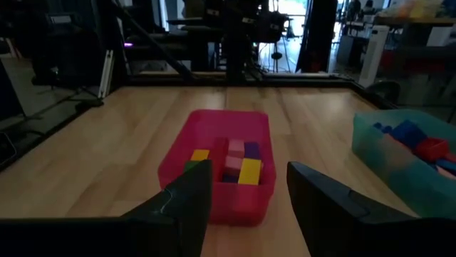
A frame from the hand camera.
<question>Does the red tub at (x=212, y=126) lie left or right of the jaws?</question>
<answer>left</answer>
<question>Does the teal tub at (x=425, y=189) lie left or right of the jaws?</question>
<answer>right</answer>
<question>Does the red block at (x=432, y=148) lie left or right of the jaws?</question>
<answer>right</answer>
<question>In the camera on the hand, the teal tub at (x=425, y=189) is how much up or down from the gripper center line (metres)?</question>
<answer>0.101 m down</answer>
